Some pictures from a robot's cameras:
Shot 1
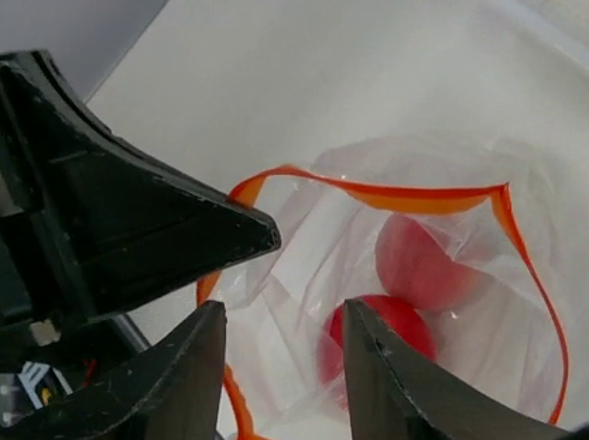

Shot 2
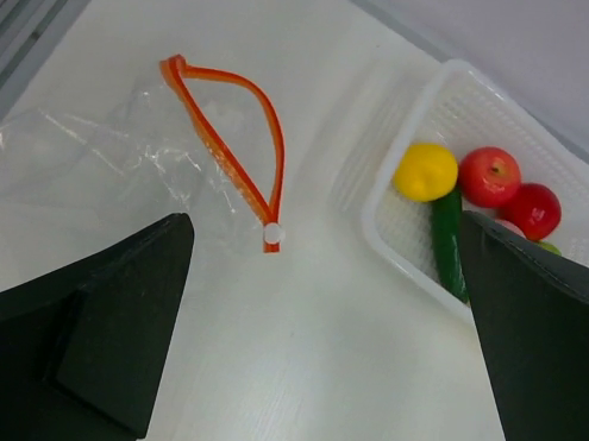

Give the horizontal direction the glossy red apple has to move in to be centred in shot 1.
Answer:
left
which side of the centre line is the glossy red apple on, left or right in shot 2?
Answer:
right
